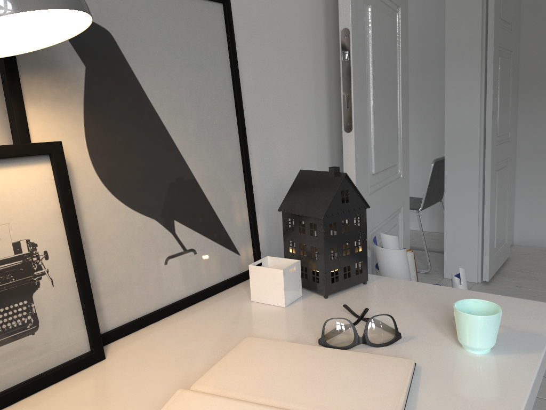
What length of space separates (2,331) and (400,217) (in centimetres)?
144

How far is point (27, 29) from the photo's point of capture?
1.94ft

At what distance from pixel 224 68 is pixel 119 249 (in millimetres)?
450

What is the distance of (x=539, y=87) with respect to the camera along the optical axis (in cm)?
367

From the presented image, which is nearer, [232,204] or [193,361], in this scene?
[193,361]

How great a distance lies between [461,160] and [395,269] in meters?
1.96

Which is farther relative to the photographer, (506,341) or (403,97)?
(403,97)

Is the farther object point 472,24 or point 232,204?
point 472,24

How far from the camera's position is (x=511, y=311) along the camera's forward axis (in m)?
0.81

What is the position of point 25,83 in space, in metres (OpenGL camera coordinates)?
(-0.36, 0.17, -0.68)

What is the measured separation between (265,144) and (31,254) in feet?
2.25

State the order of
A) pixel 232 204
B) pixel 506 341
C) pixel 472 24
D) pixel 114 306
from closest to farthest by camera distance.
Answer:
pixel 506 341 < pixel 114 306 < pixel 232 204 < pixel 472 24

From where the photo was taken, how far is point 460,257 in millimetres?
3131

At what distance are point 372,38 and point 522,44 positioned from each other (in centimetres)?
293

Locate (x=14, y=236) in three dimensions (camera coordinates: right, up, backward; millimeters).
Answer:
(-350, -44, -639)

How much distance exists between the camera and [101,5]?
78cm

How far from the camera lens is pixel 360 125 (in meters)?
1.32

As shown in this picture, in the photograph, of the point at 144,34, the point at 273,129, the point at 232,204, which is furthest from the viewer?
the point at 273,129

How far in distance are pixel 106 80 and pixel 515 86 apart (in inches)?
145

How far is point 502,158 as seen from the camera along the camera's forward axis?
3.14 metres

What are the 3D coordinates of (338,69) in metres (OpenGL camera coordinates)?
(0.21, 0.43, -1.50)

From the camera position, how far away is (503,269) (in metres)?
3.33

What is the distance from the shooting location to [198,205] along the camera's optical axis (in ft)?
3.10
